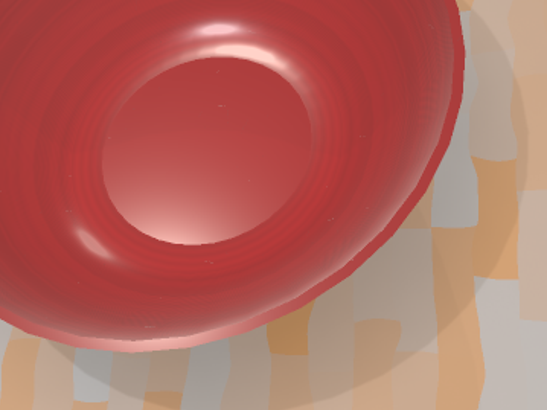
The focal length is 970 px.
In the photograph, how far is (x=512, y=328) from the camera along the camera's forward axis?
10.94 inches

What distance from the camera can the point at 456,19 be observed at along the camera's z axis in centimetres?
27.0

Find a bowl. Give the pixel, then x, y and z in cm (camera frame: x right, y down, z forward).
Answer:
(182, 104), at (-3.1, -3.4, 32.9)

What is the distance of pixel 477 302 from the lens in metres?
0.283

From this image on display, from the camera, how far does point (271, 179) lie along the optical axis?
309 mm

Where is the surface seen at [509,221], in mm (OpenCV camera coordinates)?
(71, 5, 292)

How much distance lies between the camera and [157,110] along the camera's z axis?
0.330 meters

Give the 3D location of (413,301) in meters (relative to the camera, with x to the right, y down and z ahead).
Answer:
(0.041, 0.028, 0.287)

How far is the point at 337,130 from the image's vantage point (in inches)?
12.27

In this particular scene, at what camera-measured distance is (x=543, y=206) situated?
293 mm

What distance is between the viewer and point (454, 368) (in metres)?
0.276
